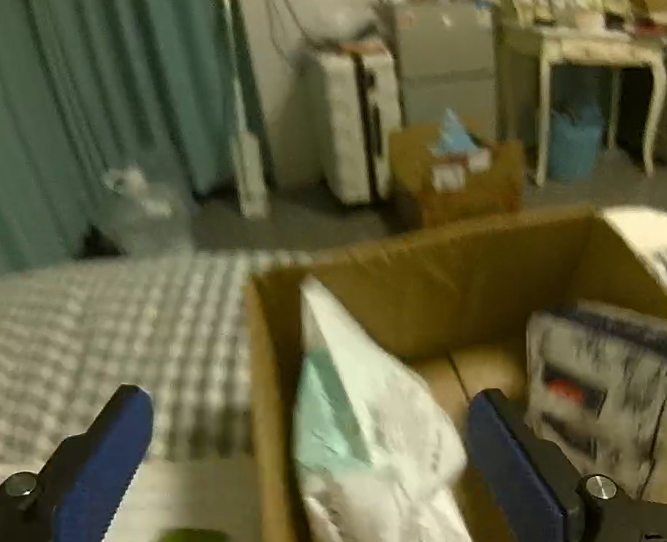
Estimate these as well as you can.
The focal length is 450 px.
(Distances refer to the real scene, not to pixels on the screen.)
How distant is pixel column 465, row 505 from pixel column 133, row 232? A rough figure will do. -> 4 ft
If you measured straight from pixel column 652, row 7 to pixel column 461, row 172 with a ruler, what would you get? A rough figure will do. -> 4 ft
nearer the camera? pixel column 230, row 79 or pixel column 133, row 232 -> Pixel column 133, row 232
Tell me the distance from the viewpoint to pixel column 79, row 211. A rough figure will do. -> 6 ft
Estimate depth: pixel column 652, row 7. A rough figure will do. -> 5 ft
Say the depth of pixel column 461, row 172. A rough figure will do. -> 4 ft
